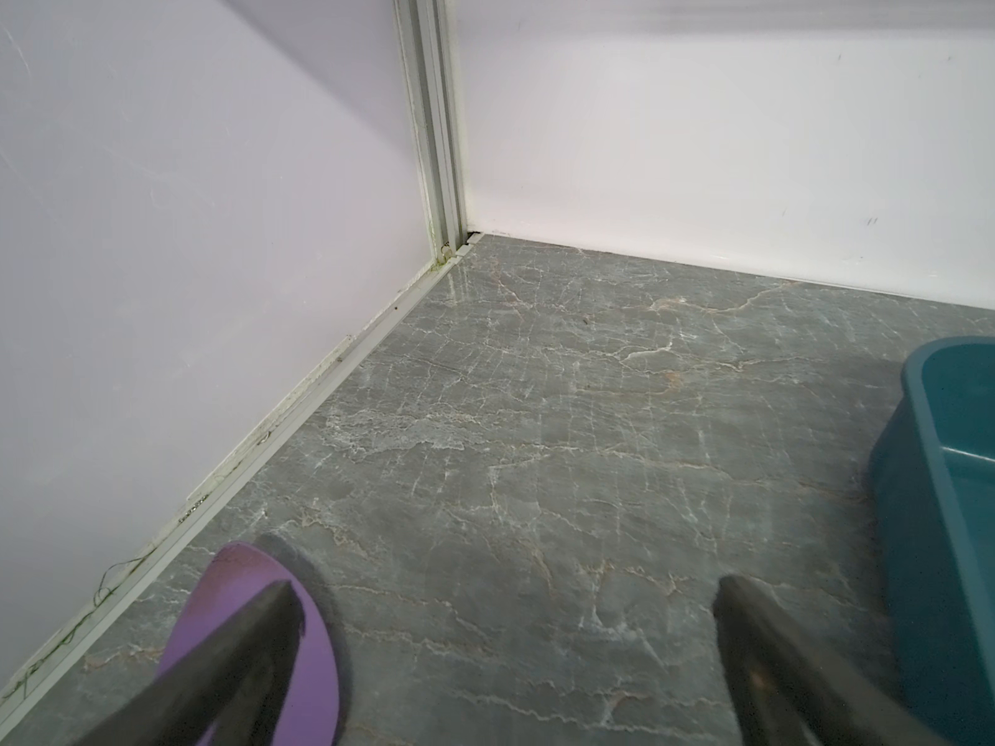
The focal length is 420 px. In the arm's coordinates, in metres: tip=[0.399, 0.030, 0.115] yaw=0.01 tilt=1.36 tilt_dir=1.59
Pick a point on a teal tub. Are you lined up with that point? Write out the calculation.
Teal tub: pixel (977, 467)
Spot straight below the gripper: (508, 739)
Offset right in the image ≈ 0.245 m
Offset up in the image ≈ 0.094 m
Image right, in the arm's axes = (cos(yaw), sin(yaw)) = (cos(0.01), sin(0.01)) = (1.000, 0.010)
Image up, in the arm's axes = (-sin(yaw), cos(yaw)) = (-0.010, 1.000)
Move = offset right × image right + offset up × image up = 0.245 × (1.000, 0.010) + 0.094 × (-0.010, 1.000) = (0.244, 0.096) m
Target = tip + move = (0.399, 0.030) + (0.244, 0.096) = (0.643, 0.126) m
Length of the move = √(0.244² + 0.096²) = 0.262 m
Lined up (within 0.02 m)? 0.262 ≥ 0.02, so no
